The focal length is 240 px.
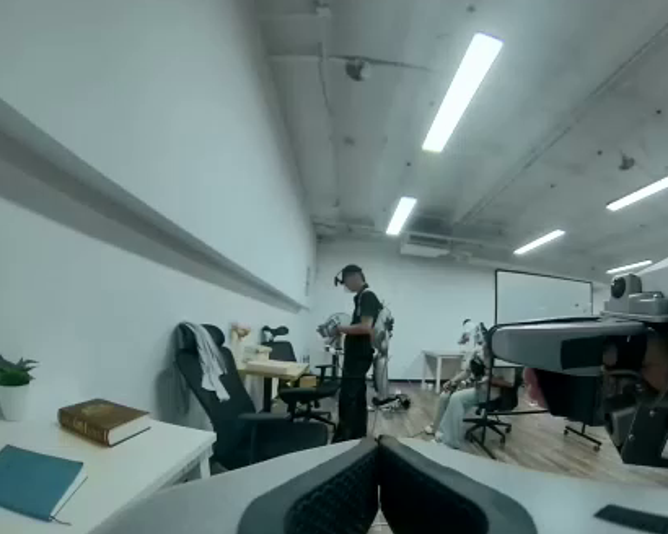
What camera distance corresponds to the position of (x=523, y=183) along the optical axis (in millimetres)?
3168

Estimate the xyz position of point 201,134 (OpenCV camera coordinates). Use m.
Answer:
(-0.690, -0.704, 1.194)

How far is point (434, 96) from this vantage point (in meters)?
2.227

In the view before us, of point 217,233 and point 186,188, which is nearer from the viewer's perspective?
point 186,188

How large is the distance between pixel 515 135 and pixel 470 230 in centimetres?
268.4

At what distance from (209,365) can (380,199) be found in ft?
12.087

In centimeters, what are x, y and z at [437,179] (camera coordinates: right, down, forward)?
(151.8, -136.7, 352.0)

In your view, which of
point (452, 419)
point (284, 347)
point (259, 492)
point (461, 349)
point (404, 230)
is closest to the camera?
point (259, 492)

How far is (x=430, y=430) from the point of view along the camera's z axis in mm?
2126

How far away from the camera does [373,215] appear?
15.389 ft

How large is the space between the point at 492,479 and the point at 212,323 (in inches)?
75.18

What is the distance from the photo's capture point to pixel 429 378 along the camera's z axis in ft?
14.721

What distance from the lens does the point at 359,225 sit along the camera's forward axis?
16.112 ft

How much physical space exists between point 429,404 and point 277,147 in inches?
156.13

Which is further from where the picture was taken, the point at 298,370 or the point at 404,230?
the point at 404,230

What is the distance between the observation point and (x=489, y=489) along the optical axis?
0.136ft

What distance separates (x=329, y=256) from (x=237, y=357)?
12.097ft

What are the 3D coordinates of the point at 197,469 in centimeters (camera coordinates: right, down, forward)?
(-36.8, 49.0, 46.2)

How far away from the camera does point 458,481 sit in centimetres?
4.9

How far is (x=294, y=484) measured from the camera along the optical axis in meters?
0.057

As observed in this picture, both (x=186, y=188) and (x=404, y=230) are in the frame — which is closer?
(x=186, y=188)

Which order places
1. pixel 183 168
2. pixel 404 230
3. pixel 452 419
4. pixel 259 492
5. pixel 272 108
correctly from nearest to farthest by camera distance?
1. pixel 259 492
2. pixel 183 168
3. pixel 452 419
4. pixel 272 108
5. pixel 404 230

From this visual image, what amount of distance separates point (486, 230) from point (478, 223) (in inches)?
16.84
